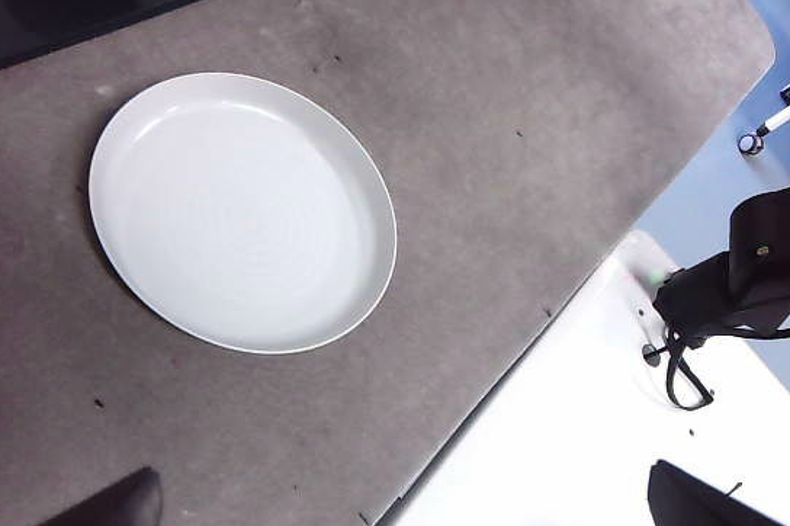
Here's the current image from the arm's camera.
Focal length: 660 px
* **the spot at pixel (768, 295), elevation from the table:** 0.118 m
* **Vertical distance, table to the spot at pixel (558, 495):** 0.000 m
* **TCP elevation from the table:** 0.259 m
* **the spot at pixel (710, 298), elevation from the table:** 0.069 m
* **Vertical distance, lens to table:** 0.369 m
